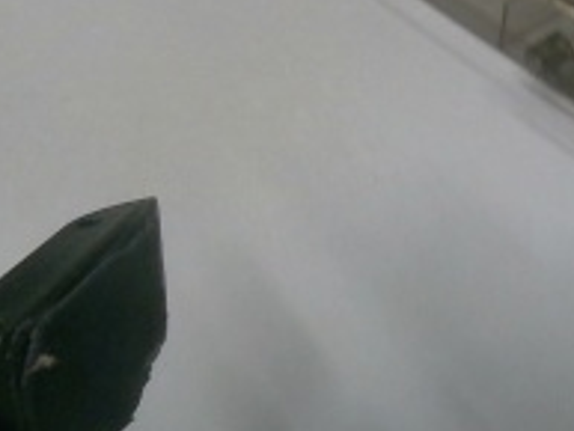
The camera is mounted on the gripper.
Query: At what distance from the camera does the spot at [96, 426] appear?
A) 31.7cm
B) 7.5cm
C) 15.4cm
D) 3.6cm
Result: B
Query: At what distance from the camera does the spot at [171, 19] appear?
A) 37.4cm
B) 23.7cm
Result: B
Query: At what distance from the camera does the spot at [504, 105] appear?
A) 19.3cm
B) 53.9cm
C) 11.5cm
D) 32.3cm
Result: A
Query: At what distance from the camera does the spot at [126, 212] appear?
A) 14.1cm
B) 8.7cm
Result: B
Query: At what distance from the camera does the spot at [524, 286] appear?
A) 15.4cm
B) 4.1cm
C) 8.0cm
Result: A
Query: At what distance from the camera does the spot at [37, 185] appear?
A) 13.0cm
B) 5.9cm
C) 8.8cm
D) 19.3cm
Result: D
